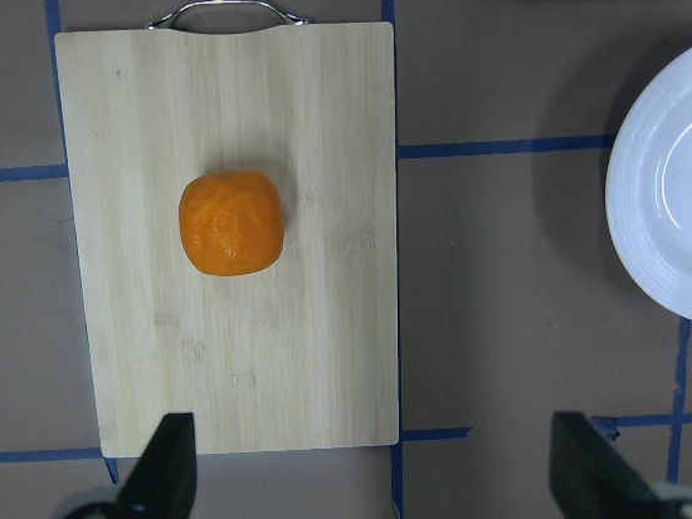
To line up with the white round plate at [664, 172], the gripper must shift right.
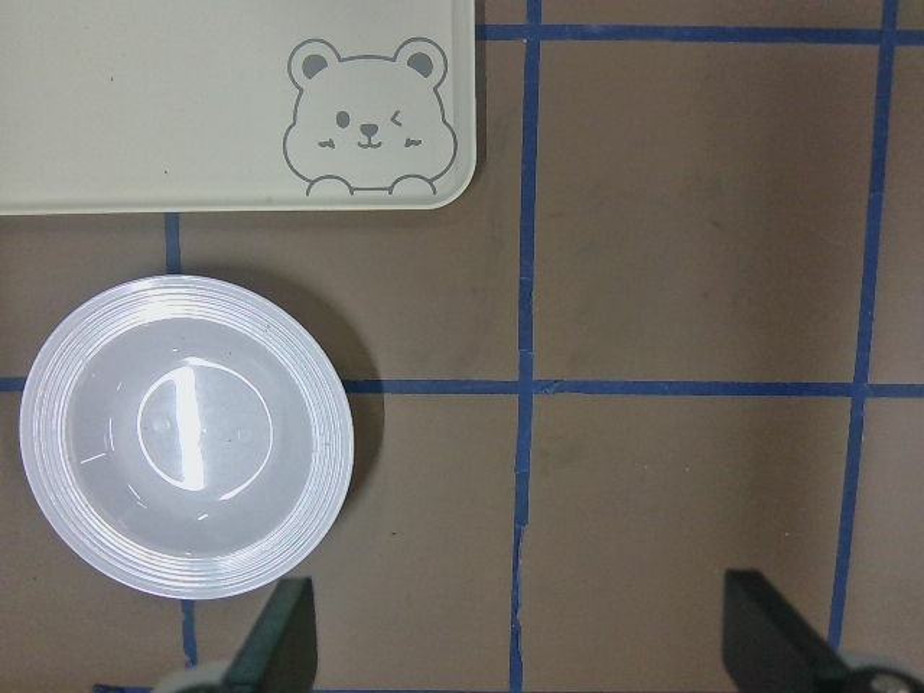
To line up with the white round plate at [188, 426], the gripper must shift left.
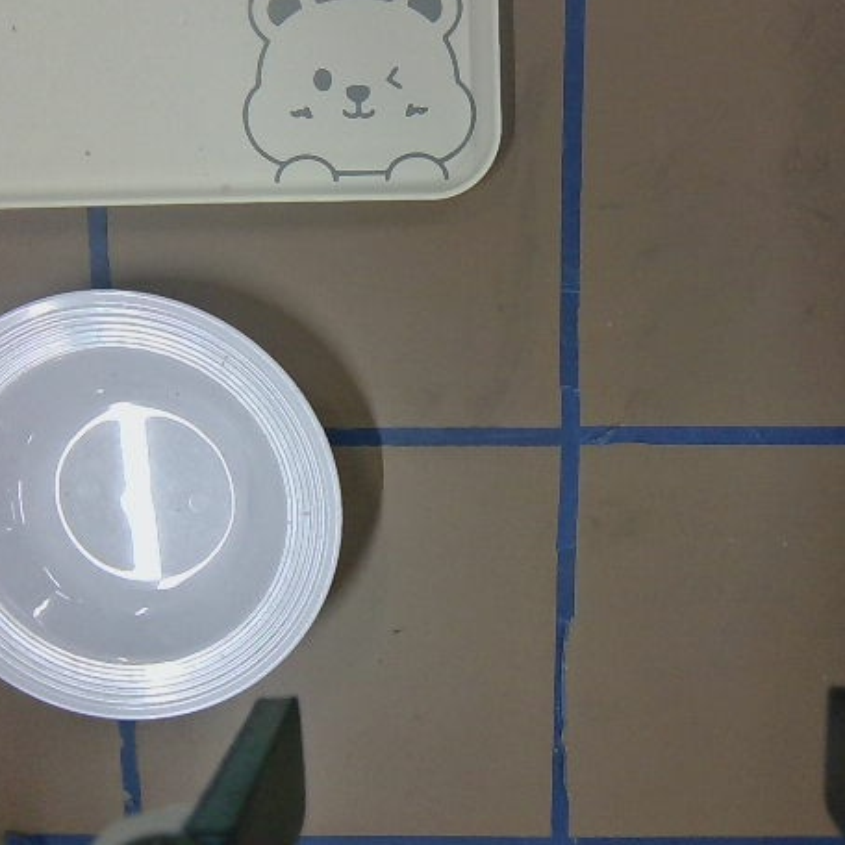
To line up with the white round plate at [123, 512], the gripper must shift left.
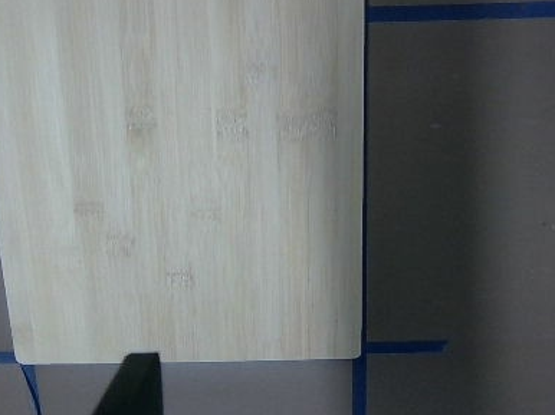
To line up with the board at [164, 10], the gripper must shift left.
